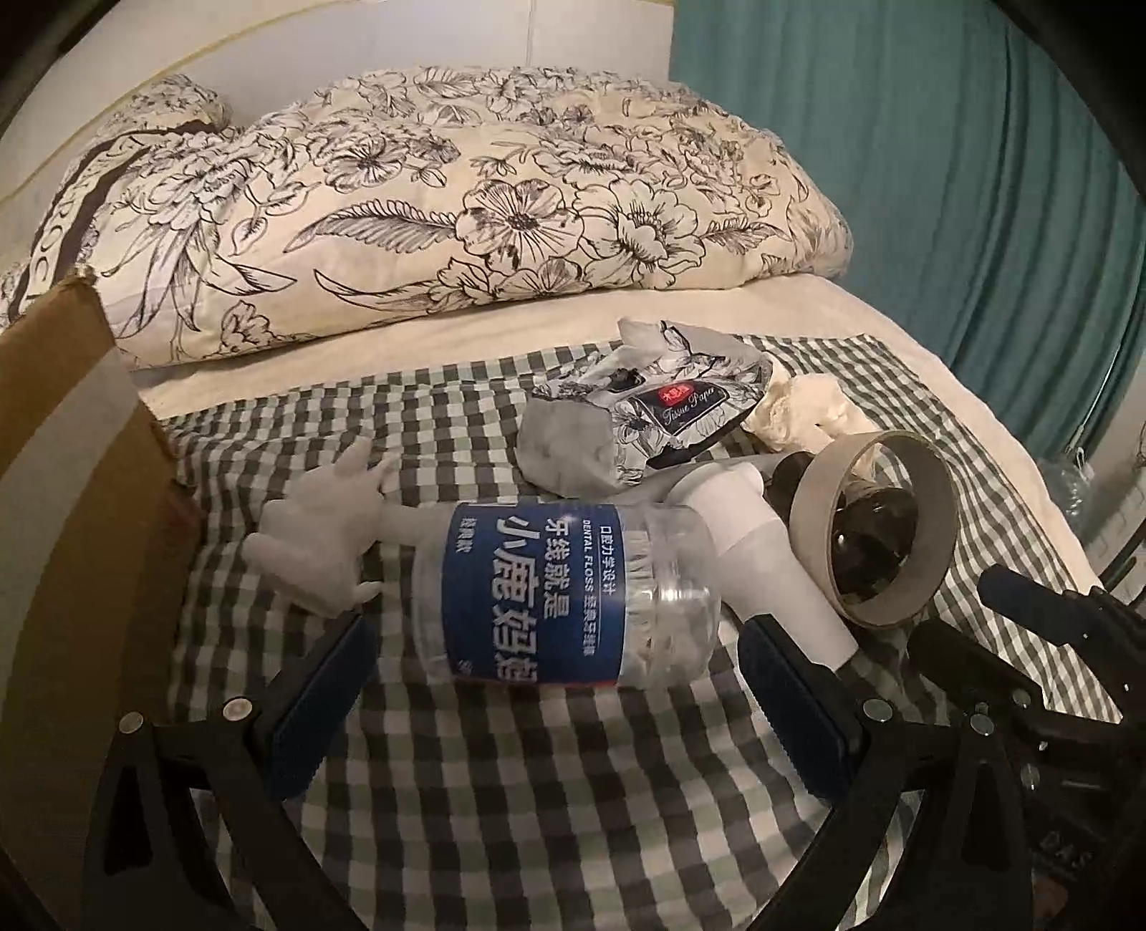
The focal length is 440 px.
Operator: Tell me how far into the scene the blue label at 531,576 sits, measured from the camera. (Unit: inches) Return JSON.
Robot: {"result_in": 4.6}
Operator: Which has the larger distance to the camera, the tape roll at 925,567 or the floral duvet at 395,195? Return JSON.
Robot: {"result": "floral duvet"}
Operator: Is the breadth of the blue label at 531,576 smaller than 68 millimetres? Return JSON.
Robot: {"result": true}
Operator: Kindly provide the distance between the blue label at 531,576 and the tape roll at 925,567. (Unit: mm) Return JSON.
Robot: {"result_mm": 182}
